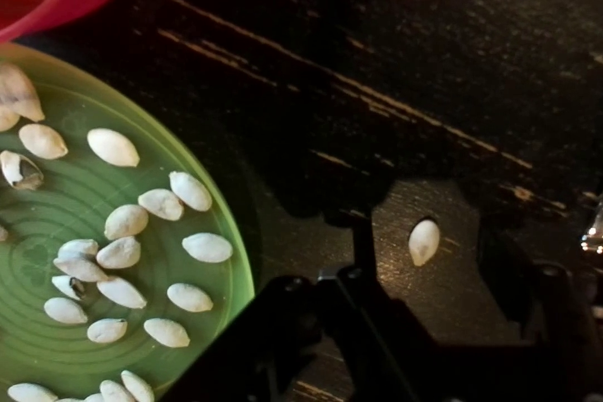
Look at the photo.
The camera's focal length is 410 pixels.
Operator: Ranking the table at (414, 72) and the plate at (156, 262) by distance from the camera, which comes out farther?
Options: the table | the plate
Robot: the plate
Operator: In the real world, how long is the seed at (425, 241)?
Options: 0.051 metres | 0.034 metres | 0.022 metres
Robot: 0.022 metres
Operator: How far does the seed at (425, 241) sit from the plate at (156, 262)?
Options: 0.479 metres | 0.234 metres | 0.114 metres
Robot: 0.114 metres
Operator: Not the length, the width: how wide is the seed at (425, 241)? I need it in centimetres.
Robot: 1.3 centimetres
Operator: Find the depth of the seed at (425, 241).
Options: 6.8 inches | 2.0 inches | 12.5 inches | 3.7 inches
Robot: 6.8 inches
